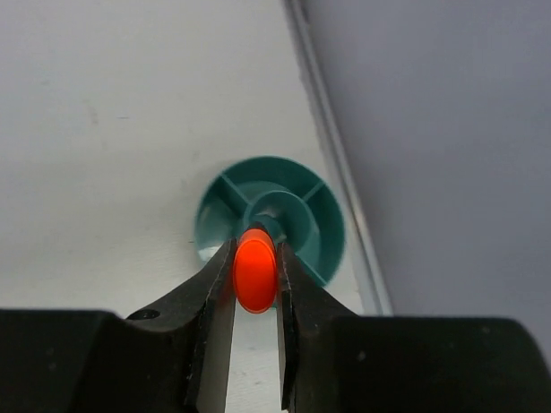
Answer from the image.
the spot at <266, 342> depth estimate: 40 cm.
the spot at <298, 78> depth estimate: 50 cm.
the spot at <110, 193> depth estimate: 40 cm.
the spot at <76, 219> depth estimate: 38 cm.
